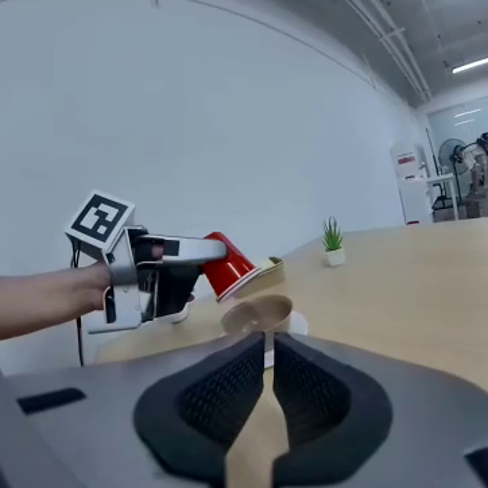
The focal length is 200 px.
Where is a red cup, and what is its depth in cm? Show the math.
Pixel: (225, 275)
Endpoints: (206, 275), (238, 249)
Apparent size = sqrt((238 - 206)**2 + (275 - 249)**2) = 41 px
Actual size ~ 5.1 cm
Depth = focal length * actual size / apparent size = 200 * 5.1 / 41 = 24.9 cm
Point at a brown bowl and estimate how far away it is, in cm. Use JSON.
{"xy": [267, 313], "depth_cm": 34.6}
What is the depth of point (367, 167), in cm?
159.5
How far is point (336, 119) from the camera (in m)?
1.36
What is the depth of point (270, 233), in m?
0.85
